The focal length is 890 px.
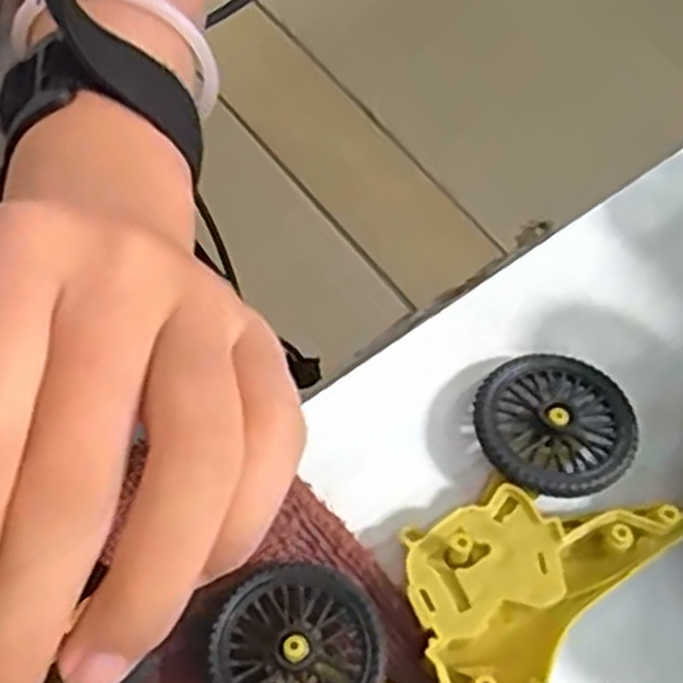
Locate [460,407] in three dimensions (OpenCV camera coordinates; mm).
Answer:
(30, 17, 230)

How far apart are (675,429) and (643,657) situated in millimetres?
57

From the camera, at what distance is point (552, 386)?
229 millimetres

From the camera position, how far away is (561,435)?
0.22 meters

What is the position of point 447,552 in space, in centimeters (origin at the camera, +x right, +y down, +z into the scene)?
(2.4, 4.8, 20.5)

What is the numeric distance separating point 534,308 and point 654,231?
4.5cm

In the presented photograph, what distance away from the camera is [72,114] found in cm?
23.8

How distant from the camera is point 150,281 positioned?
16.1 cm

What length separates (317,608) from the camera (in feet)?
0.64

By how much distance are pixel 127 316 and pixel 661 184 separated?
17.7 cm

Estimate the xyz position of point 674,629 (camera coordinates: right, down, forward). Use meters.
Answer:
(0.077, 0.067, 0.210)

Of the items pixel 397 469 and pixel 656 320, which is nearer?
pixel 397 469

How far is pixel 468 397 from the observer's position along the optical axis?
0.754 feet

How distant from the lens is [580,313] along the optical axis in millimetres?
245

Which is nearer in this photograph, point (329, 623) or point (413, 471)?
point (329, 623)

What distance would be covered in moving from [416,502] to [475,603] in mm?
31

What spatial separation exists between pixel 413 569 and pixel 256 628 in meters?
0.04

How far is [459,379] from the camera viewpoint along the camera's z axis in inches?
9.20

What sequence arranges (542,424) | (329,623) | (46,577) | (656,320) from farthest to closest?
(656,320) > (542,424) > (329,623) > (46,577)

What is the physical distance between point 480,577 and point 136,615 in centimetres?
8.7

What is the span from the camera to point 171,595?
0.14 meters

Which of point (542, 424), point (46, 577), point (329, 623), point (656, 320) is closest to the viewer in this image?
point (46, 577)

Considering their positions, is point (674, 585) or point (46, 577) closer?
point (46, 577)
